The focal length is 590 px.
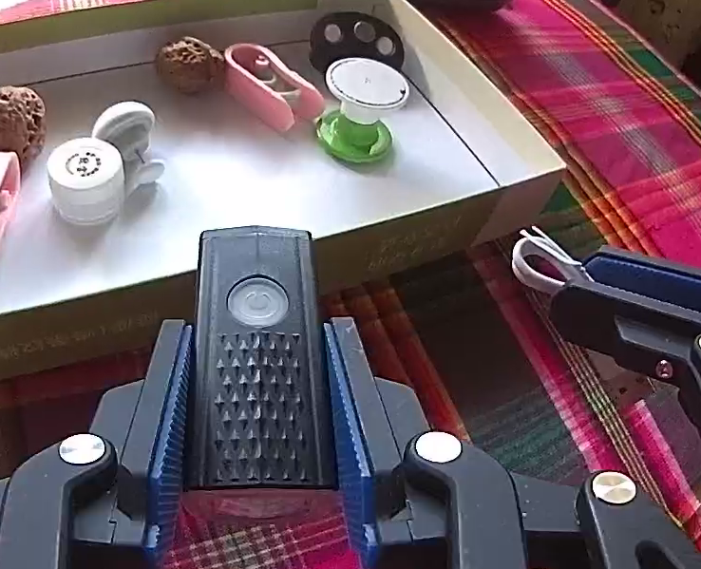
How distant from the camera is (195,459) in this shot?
0.333ft

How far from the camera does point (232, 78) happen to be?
0.781 feet

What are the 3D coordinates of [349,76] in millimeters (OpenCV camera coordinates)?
(1, -82, 222)

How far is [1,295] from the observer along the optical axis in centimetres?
16.6

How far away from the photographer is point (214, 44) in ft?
0.842

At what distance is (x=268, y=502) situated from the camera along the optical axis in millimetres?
107

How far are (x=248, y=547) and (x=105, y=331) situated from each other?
2.86 inches

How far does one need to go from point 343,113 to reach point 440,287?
0.263 ft

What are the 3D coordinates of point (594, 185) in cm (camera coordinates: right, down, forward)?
(12.3, -4.4, 27.2)

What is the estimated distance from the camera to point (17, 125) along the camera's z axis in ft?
0.586

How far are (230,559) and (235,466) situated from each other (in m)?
0.062

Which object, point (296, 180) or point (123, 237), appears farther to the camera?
point (296, 180)

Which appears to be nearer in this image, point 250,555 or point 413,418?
point 413,418

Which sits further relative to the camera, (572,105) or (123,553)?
(572,105)

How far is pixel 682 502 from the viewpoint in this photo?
183mm

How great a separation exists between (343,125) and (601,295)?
0.133 m

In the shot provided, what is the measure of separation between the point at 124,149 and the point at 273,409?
13.5cm

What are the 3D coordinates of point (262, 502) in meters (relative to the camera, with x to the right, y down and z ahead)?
(-0.015, 0.042, 0.107)

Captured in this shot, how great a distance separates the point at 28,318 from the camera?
0.133m

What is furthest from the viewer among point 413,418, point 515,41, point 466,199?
point 515,41

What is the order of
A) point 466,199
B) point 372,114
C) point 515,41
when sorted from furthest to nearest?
point 515,41, point 372,114, point 466,199

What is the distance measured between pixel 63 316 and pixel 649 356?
0.488 ft

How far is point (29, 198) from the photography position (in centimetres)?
19.0
